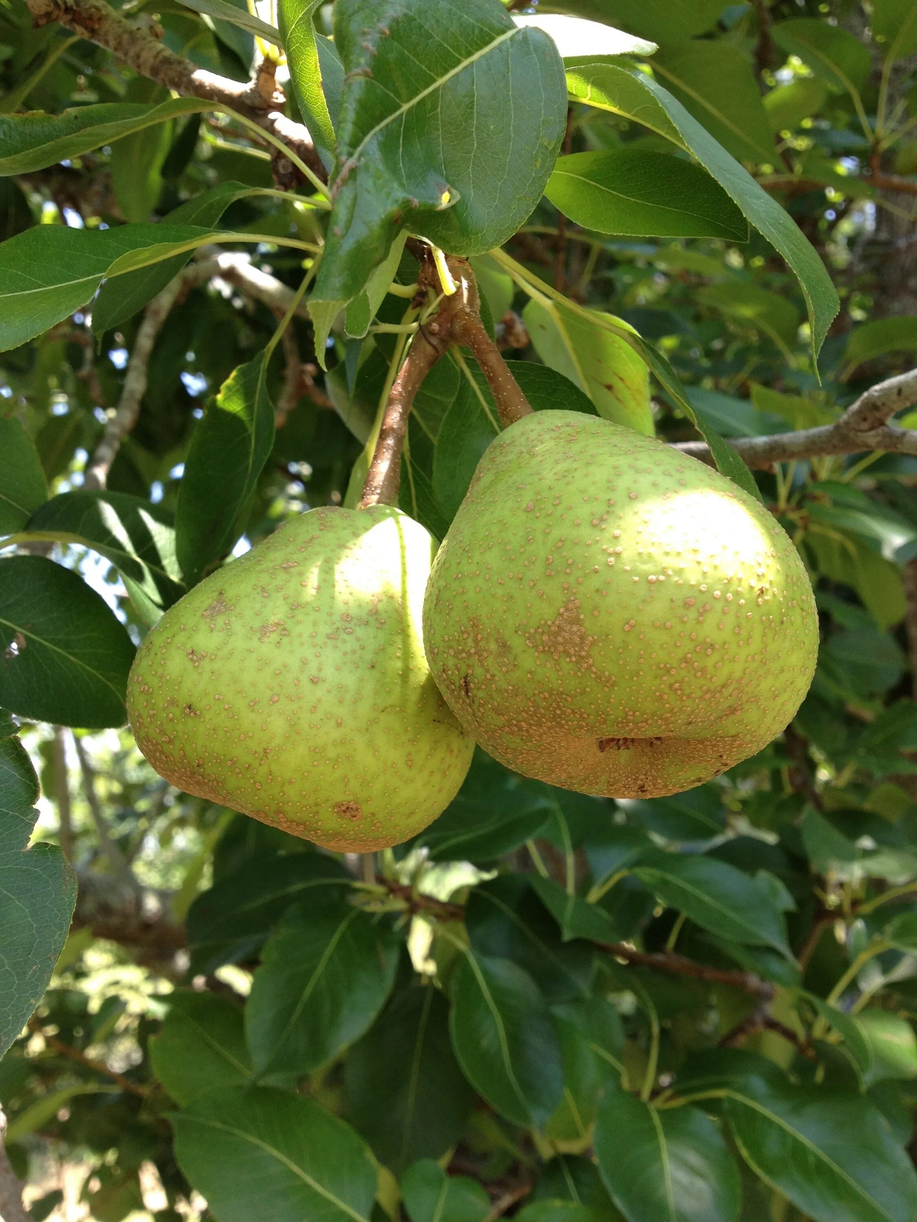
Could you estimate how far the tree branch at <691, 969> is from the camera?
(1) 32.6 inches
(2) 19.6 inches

2

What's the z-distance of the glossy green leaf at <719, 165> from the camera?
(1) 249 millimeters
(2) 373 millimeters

1

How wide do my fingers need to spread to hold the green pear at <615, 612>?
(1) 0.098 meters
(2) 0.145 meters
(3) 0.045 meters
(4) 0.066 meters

4

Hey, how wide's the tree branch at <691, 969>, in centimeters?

0.6 centimeters

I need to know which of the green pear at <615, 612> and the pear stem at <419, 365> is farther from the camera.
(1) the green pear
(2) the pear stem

2

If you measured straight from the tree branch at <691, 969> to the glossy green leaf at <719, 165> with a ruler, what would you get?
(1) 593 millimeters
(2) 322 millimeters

2

